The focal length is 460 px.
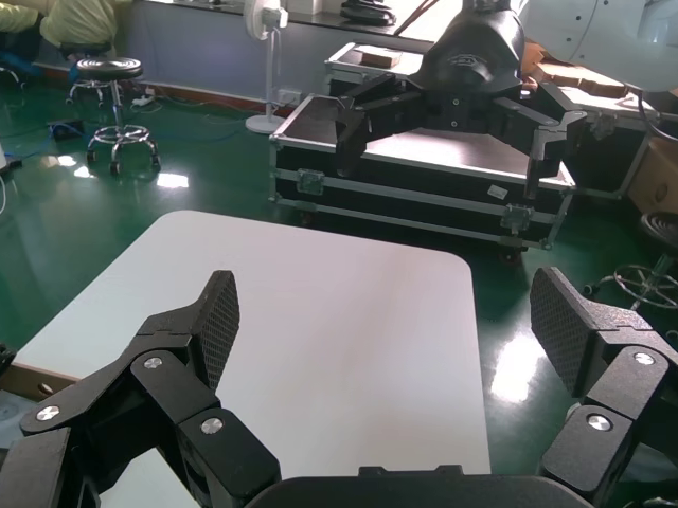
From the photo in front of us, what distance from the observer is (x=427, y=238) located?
6.970 feet

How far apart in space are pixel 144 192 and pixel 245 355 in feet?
6.813

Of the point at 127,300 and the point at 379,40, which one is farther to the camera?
the point at 379,40

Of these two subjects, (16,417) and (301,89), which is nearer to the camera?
(16,417)

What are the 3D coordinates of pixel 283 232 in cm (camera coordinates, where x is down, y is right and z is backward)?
(-3.9, -9.9, -83.7)

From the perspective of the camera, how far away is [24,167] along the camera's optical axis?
2539 mm

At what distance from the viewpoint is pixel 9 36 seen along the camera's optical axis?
11.416 feet

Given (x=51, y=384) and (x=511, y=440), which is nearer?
(x=51, y=384)

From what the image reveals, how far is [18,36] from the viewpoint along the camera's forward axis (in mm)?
3493

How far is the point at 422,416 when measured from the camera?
0.524 m

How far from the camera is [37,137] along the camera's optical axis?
288.1 cm

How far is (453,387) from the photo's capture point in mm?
562

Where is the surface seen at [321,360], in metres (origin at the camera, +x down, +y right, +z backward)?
(0.136, -0.022, -0.589)

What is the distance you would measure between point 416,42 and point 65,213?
7.189ft

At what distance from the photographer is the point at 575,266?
2152 millimetres

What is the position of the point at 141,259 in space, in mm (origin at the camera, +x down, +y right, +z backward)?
(10, -316, -747)

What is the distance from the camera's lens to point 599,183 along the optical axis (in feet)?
8.636

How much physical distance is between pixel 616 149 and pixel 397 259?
231.3 centimetres

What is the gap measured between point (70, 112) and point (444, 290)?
3404 mm

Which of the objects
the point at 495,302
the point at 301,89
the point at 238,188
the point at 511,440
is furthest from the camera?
the point at 301,89

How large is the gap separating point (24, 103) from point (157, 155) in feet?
4.911

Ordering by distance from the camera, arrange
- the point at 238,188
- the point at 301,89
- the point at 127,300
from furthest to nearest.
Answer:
1. the point at 301,89
2. the point at 238,188
3. the point at 127,300

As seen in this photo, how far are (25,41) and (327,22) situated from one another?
2336 mm
